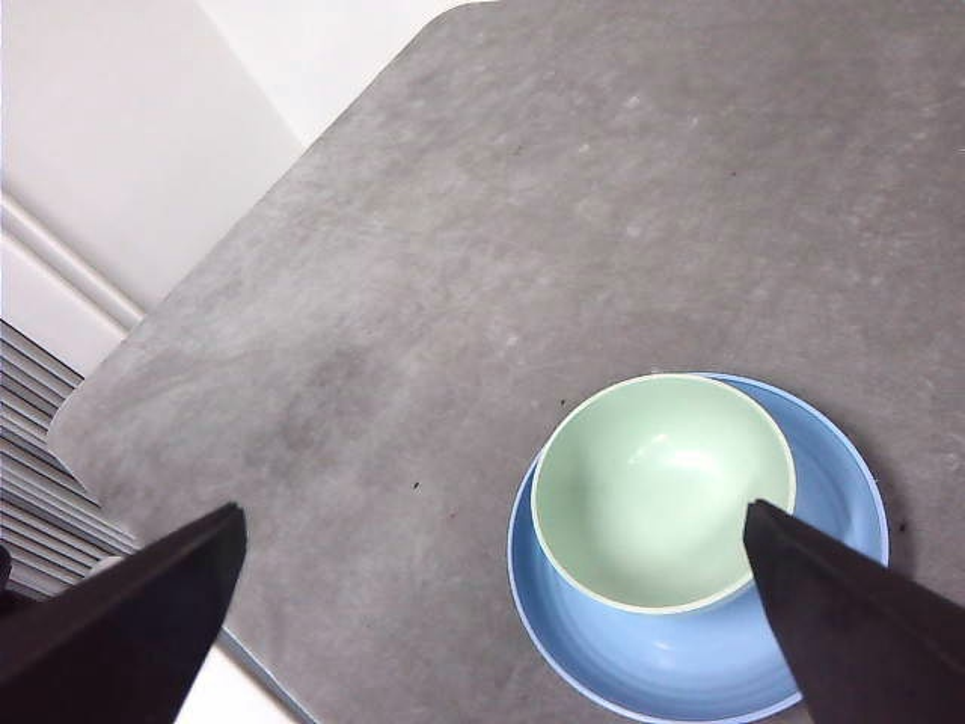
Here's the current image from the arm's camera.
> How do I reposition the tool tip sideways and up or down so it's aimed at the plate at 679,670?
Right 9 centimetres, then down 20 centimetres
> Can you confirm the bowl at 649,489 lies to the right of the end effector?
Yes
